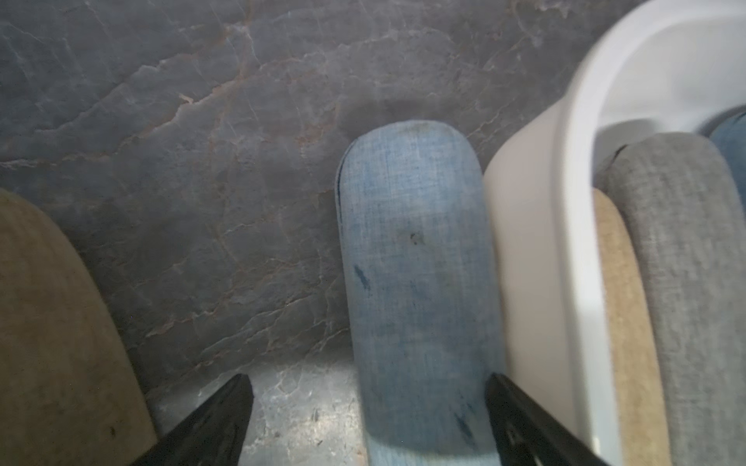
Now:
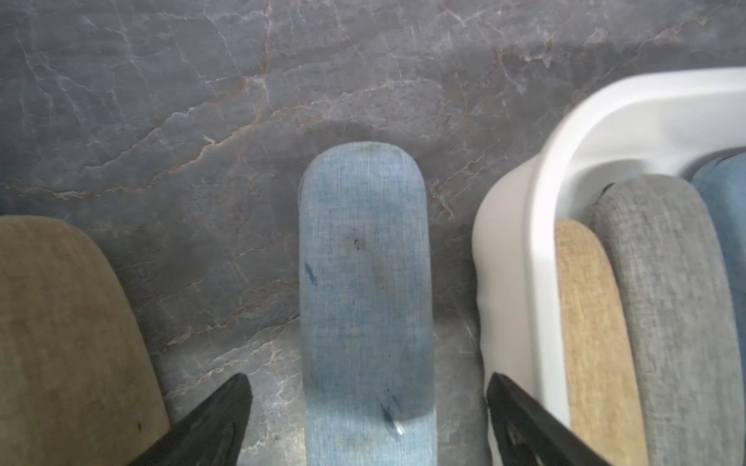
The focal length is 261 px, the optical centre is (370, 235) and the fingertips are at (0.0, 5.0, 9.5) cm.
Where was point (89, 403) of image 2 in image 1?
[42, 406]
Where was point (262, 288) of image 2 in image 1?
[254, 269]
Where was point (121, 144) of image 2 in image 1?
[79, 103]
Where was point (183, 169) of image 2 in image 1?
[156, 132]
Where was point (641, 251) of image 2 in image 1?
[662, 217]
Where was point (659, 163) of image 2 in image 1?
[671, 123]
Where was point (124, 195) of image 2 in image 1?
[85, 164]
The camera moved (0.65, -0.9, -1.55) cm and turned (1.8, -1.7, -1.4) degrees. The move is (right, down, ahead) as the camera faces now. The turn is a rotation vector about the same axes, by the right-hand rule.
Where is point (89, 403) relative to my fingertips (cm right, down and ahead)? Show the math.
Same point in image 1: (42, 406)
Lens distortion: small
Without the rotation = (42, 406) rotated by (-1.8, 1.7, 1.4) degrees = (51, 404)
Disparity in x = 51 - 89 = -38 px
Pixels from centre = 51 - 370 = -319 px
Depth = (focal length * move right - pixels from centre * move ahead) / disparity = (261 * 0.65 - (-319) * (-1.55)) / (-38) = (169.65 - 494.45) / (-38) = -324.8 / (-38) = 8.5 cm
Right of the camera ~ -9.2 cm
Down from the camera ~ 5.1 cm
Offset = (right, down, depth) - fingertips = (-9.2, 5.1, 8.5) - (0.0, 5.0, 9.5) = (-9.2, 0.1, -1.0) cm
Would the fingertips close on that exact spot? no
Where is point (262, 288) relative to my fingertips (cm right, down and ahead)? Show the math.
Same point in image 1: (254, 269)
Lens distortion: small, but non-square pixels can throw off triangulation
Estimated depth ~ 13.7 cm
Right of the camera ~ -5.6 cm
Down from the camera ~ 2.6 cm
Offset = (right, down, depth) - fingertips = (-5.6, 2.6, 13.7) - (0.0, 5.0, 9.5) = (-5.6, -2.4, 4.2) cm
Would the fingertips close on that exact spot? no
